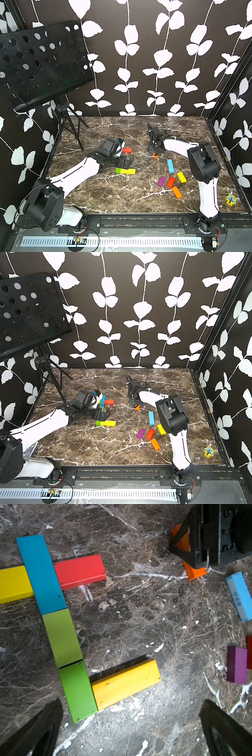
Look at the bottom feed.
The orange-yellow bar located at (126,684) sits 0.18 metres from the camera.
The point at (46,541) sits 0.19 metres from the camera.
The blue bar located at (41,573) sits 0.17 metres from the camera.
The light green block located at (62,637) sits 0.17 metres from the camera.
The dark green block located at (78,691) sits 0.17 metres from the camera.
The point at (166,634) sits 0.22 metres from the camera.
